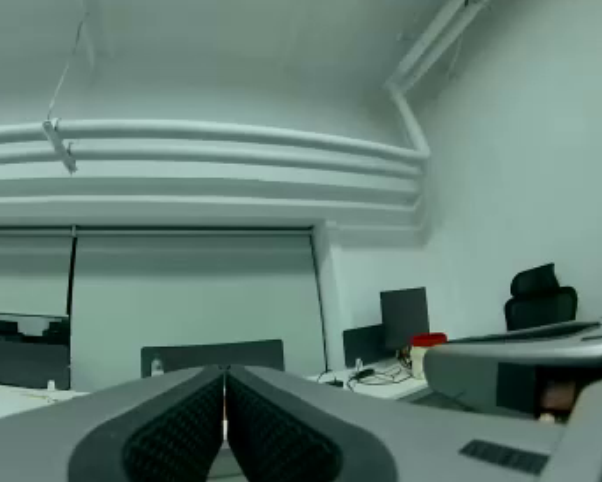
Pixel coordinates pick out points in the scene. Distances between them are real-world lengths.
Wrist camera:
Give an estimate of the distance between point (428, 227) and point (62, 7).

359 centimetres.

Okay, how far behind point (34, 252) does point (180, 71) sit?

60 centimetres.

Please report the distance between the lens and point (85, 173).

129 centimetres.

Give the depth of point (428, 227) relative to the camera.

241 centimetres.

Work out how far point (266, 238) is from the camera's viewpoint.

204 centimetres.

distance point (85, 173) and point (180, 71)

124 centimetres.

